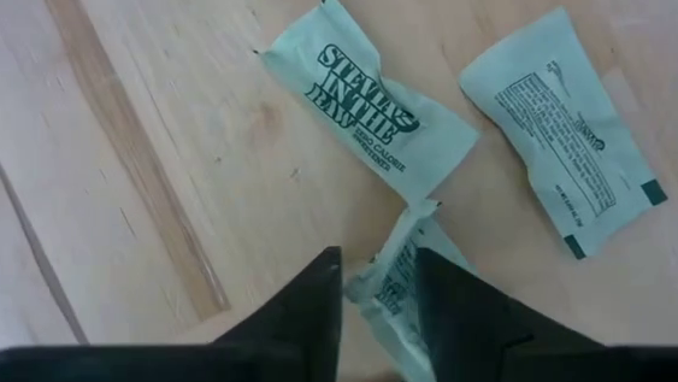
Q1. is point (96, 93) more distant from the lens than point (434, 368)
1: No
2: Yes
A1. 2

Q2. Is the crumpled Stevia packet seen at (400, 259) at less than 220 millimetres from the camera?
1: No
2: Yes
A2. 2

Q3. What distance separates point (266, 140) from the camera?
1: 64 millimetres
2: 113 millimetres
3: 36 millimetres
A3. 2

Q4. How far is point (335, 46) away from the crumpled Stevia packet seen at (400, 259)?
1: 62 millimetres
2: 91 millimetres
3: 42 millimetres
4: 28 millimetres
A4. 1

